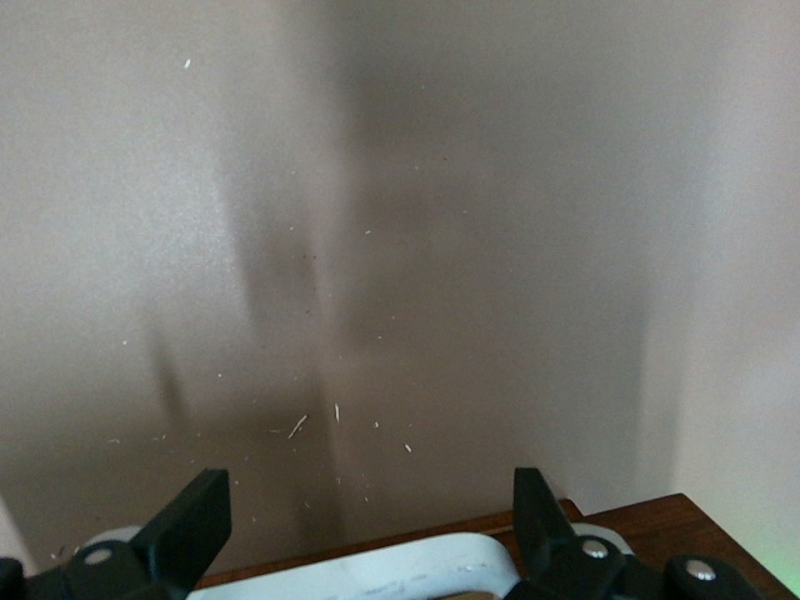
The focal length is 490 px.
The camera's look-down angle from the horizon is 70°.
